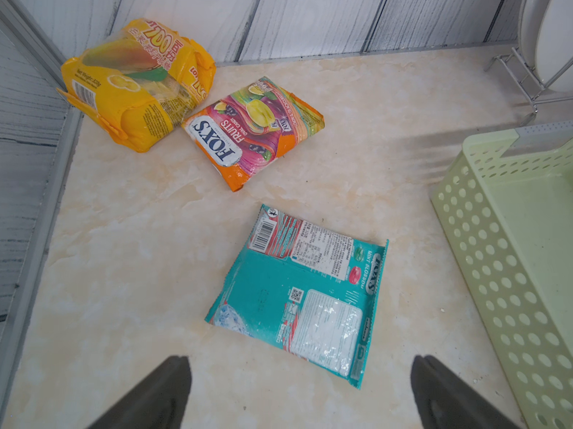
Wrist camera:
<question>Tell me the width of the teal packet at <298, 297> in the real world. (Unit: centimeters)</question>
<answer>About 15.0 centimeters.</answer>
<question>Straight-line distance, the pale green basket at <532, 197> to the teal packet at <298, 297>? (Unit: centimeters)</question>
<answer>About 30.3 centimeters.</answer>
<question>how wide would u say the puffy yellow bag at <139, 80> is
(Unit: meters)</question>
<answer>About 0.153 meters.</answer>
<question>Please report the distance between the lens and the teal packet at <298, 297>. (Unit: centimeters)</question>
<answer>About 24.5 centimeters.</answer>
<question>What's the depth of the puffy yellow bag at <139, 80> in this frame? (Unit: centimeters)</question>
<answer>About 30.8 centimeters.</answer>
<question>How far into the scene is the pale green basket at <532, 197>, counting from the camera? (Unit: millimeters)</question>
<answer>About 292 millimeters.</answer>
